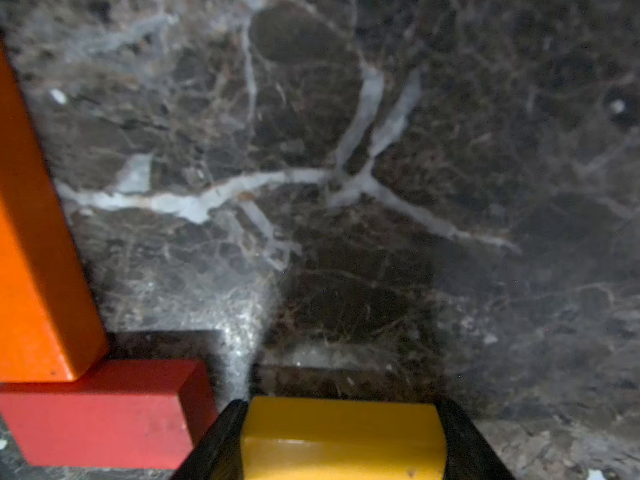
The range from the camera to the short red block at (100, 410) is 0.091 meters.
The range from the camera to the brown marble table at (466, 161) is 0.070 meters.
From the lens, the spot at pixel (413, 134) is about 0.070 meters away.
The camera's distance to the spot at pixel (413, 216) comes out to 0.076 meters.
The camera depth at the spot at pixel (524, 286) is 0.077 meters.
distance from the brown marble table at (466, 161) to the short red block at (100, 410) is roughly 0.124 meters
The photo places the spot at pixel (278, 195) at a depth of 0.079 meters.
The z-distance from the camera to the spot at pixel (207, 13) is 0.069 meters.
